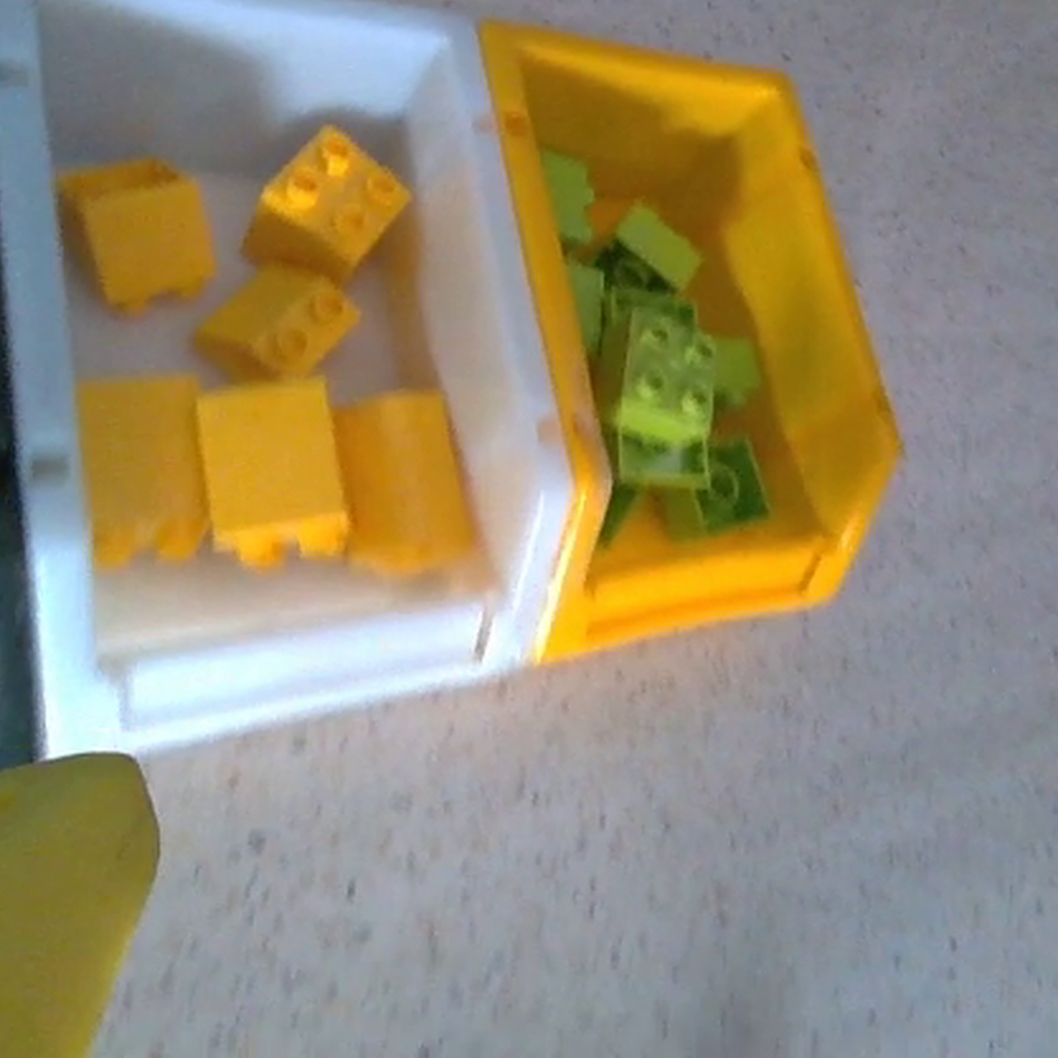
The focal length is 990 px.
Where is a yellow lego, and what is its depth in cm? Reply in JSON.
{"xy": [331, 201], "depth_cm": 28.3}
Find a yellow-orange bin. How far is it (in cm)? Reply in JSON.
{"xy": [698, 138], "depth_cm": 36.4}
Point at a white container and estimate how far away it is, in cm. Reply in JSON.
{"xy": [117, 62], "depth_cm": 24.8}
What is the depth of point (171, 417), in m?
0.249
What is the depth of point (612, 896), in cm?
30.6
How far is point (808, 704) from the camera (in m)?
0.365
